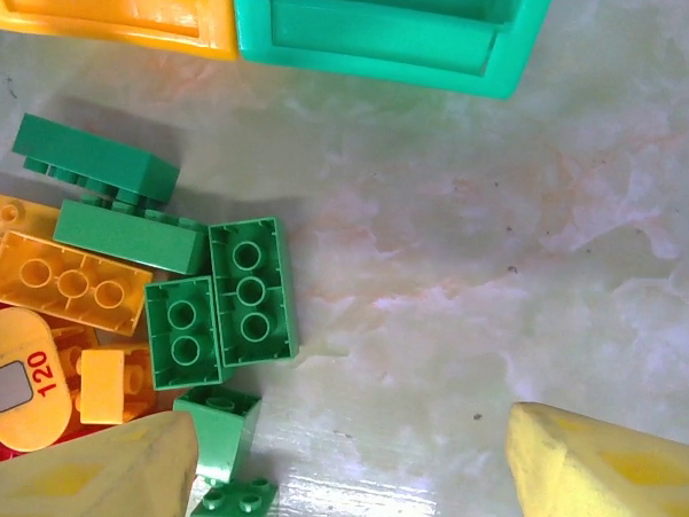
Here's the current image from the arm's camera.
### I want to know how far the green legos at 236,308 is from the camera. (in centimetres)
20.4 cm

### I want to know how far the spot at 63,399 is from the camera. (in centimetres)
19.1 cm

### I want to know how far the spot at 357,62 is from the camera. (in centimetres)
18.9 cm

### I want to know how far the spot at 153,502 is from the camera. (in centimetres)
7.6 cm

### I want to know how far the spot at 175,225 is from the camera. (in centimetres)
20.1 cm

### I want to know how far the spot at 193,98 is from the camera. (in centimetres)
22.8 cm

